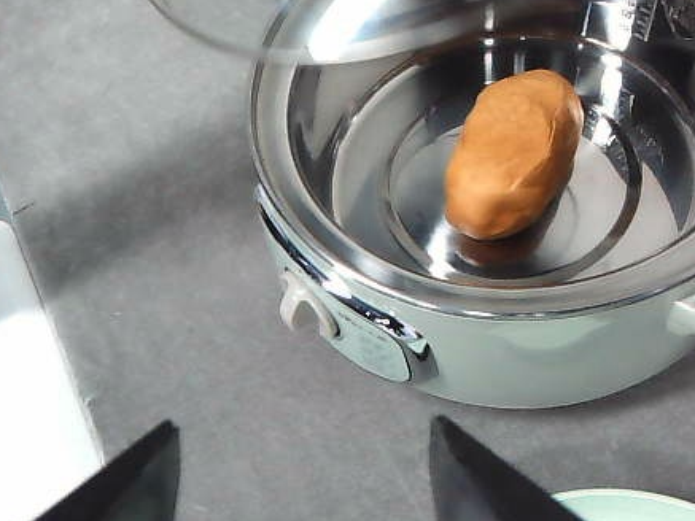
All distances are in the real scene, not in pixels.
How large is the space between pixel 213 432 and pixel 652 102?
298 millimetres

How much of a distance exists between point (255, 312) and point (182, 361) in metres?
0.054

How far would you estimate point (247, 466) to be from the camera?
39.8cm

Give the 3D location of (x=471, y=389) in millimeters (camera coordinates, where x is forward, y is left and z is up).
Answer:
(339, -58, -60)

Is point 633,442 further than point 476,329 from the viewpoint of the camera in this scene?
Yes

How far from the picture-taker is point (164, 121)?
20.59 inches

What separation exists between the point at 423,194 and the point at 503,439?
5.56 inches

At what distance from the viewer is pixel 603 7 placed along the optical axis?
38.3 centimetres

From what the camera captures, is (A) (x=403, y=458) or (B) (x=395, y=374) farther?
(A) (x=403, y=458)

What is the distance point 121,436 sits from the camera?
41.8cm

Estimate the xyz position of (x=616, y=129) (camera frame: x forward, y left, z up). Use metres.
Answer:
(0.406, -0.146, 0.072)

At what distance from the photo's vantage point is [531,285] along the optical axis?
0.288 m

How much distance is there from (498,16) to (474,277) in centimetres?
15.1

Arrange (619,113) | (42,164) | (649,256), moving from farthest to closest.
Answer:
1. (42,164)
2. (619,113)
3. (649,256)

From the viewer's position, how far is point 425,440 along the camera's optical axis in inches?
15.30

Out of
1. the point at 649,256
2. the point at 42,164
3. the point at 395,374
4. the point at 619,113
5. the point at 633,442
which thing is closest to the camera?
the point at 649,256

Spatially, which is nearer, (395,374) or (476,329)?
(476,329)

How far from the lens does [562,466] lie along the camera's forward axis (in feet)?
1.221

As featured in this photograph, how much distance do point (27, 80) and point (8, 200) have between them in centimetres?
11.4

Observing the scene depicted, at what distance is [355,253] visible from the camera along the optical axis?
0.301 metres

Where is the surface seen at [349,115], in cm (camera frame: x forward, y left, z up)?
(42.7, -0.1, 8.6)

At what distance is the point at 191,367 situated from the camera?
431mm

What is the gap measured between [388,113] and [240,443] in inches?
8.40
